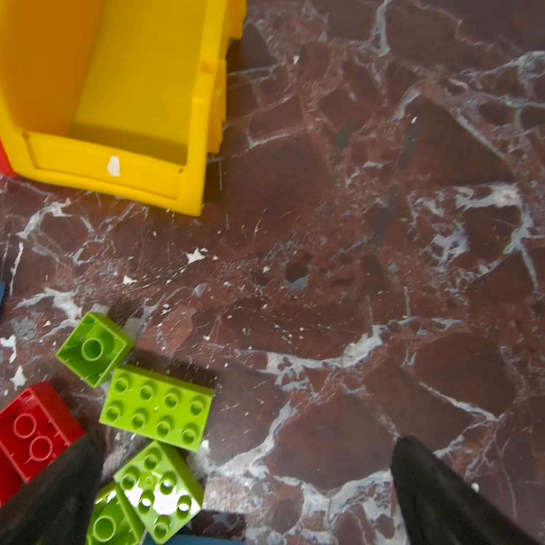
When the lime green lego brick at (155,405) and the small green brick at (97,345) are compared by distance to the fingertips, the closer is the lime green lego brick.
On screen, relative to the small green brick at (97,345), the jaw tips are lower.
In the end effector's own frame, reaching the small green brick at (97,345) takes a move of 0.09 m to the left, 0.04 m down and 0.10 m forward.
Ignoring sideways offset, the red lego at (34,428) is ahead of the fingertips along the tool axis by 0.07 m.
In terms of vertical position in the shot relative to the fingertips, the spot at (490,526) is further down.
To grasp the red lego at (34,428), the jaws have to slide left.
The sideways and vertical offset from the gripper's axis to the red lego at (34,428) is 0.12 m to the left and 0.07 m down.
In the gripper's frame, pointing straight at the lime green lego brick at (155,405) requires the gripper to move down.
